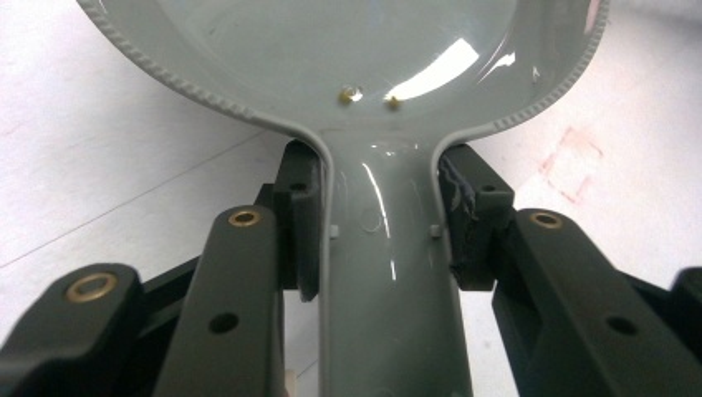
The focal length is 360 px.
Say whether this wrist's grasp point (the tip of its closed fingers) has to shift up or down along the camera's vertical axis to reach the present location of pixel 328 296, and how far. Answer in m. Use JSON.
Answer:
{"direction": "down", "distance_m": 0.028}

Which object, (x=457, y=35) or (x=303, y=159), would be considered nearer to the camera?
(x=303, y=159)

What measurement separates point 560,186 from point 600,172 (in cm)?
3.0

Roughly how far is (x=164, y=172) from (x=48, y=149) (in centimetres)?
4.4

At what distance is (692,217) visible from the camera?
20.2 centimetres

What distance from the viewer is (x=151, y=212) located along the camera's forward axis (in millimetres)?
140

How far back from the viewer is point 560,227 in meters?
0.08

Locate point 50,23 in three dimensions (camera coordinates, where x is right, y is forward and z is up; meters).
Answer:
(-0.135, 0.160, 0.079)

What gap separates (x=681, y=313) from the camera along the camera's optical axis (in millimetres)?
65

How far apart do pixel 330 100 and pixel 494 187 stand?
0.07 meters

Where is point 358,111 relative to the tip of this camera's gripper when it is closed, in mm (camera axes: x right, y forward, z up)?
(-2, 16, 25)

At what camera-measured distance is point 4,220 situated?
12.8 centimetres

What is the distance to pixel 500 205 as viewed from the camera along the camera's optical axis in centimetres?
8.1

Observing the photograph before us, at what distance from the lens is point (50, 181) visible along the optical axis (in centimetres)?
13.6

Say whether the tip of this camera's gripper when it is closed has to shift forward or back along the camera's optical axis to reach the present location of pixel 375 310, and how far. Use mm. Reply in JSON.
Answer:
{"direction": "back", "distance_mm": 22}

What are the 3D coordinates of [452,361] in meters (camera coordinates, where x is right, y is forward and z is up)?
(0.023, 0.081, -0.037)

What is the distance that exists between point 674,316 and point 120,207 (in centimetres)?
16.7

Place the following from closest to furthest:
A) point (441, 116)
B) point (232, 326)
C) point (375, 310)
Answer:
point (232, 326)
point (375, 310)
point (441, 116)

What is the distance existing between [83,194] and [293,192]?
106mm

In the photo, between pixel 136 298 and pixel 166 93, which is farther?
pixel 166 93

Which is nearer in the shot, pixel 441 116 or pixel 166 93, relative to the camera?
pixel 441 116

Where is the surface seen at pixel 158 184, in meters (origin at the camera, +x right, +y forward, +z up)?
(-0.078, 0.145, 0.006)

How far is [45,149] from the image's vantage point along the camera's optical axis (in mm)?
140

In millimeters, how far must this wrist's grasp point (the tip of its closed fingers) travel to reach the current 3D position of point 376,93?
38

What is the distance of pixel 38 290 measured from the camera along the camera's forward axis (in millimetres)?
122

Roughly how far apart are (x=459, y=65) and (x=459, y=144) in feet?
0.16

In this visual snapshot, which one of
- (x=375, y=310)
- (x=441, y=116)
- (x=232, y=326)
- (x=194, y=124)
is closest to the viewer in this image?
(x=232, y=326)
